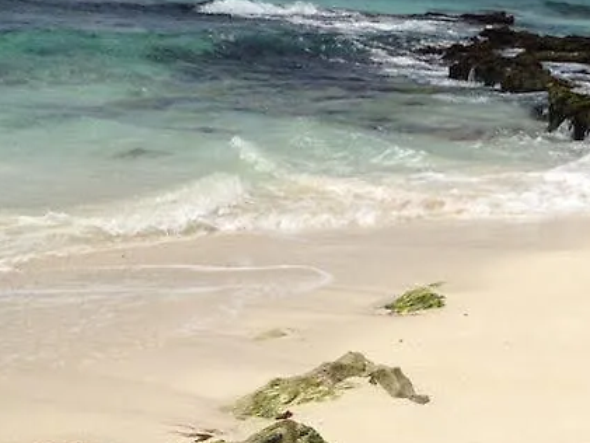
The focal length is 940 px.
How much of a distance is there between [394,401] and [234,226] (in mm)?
5666

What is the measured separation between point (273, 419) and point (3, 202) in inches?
269

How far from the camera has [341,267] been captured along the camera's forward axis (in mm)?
9839

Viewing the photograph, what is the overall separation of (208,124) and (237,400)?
40.3 ft

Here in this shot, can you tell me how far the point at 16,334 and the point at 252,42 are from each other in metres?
28.4

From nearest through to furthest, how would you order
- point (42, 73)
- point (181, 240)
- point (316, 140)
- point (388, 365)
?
point (388, 365), point (181, 240), point (316, 140), point (42, 73)

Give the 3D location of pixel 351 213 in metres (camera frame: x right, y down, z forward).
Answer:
(0.72, -0.10, 11.98)

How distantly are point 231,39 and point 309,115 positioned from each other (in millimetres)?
16463

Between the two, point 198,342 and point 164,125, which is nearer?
point 198,342

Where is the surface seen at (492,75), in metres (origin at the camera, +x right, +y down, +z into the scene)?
(5.68, -4.20, 26.46)

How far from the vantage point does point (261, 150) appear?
15375mm

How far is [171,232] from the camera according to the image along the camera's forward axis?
11009 mm

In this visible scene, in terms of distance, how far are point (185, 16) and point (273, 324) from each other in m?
40.7

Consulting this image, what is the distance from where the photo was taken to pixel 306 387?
6217 millimetres

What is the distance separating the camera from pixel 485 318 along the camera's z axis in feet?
25.6

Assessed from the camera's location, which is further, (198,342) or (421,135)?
(421,135)

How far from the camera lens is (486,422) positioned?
5498mm

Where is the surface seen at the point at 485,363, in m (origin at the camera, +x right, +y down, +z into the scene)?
(1.35, 1.00, 6.67)

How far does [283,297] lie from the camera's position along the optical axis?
29.1 ft

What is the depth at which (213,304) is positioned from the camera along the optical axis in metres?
8.72

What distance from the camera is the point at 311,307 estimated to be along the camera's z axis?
8572mm

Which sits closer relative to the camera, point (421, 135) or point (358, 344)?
point (358, 344)

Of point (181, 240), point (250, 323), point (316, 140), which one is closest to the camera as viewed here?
point (250, 323)
